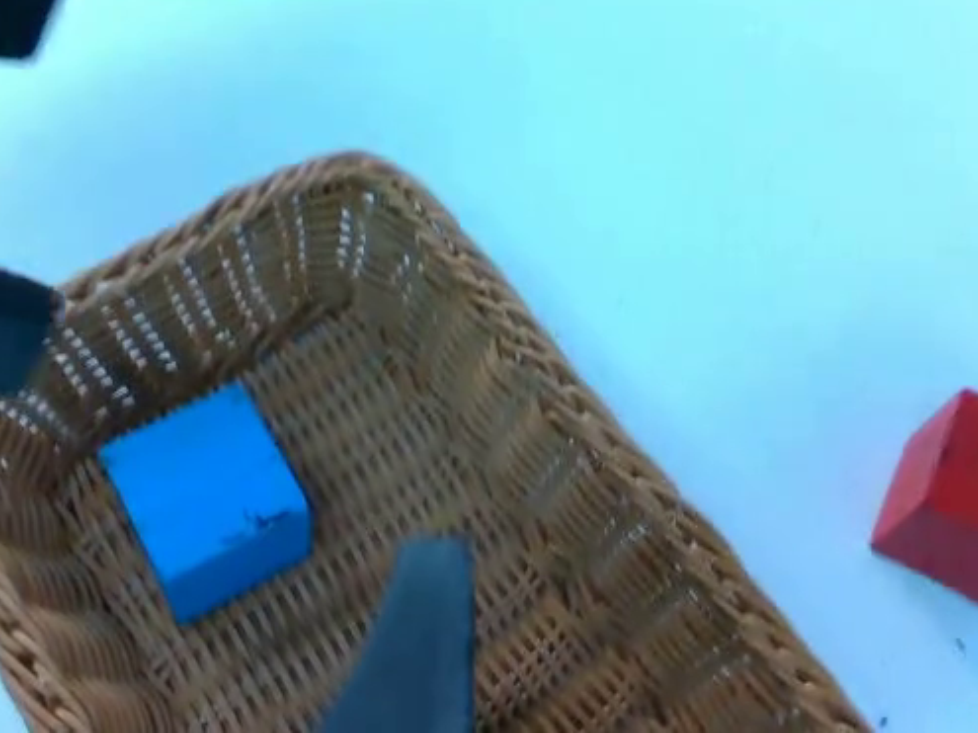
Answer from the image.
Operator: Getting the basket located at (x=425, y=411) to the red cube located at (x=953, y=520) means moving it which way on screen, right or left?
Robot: Right.
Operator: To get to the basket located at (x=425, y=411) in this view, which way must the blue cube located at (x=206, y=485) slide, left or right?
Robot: Right.
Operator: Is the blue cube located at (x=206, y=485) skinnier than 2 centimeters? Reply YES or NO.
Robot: NO.
